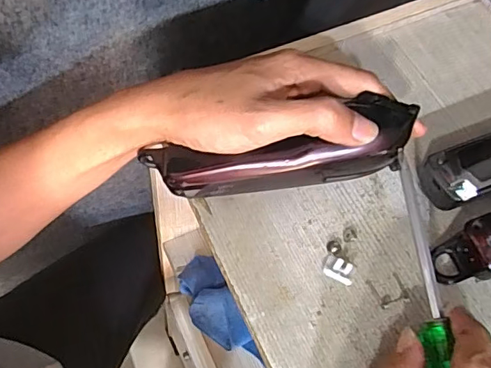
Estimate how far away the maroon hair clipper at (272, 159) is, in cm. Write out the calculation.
Endpoints: (163, 182), (417, 116)
Actual size ≈ 16.8 cm
Apparent size = sqrt((417 - 163)^2 + (182 - 116)^2) = 262 px
Focal length ≈ 500 px
Depth = focal length * actual size / apparent size = 500 * 16.8 / 262 = 32.1 cm
